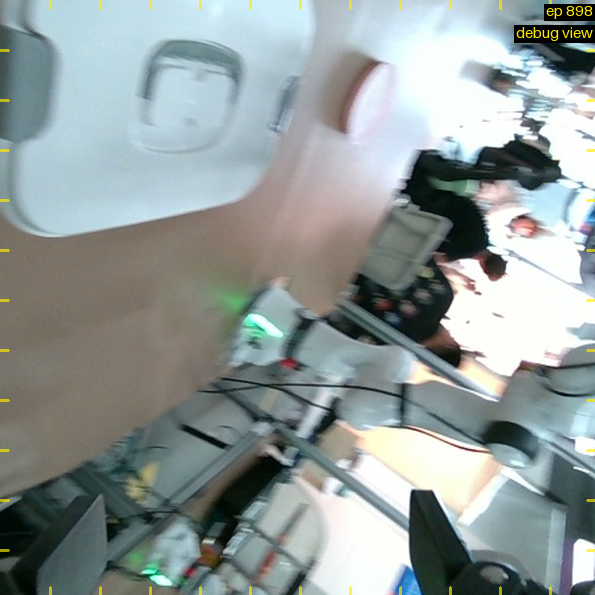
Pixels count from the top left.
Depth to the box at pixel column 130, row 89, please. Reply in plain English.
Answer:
The z-distance from the camera to the box at pixel column 130, row 89 is 38 cm.
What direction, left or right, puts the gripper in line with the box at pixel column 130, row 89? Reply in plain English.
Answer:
The box at pixel column 130, row 89 lies to the gripper's left.
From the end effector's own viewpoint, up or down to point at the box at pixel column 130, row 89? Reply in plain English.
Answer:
To point straight at the box at pixel column 130, row 89, the robot's hand shifts in its camera picture up.
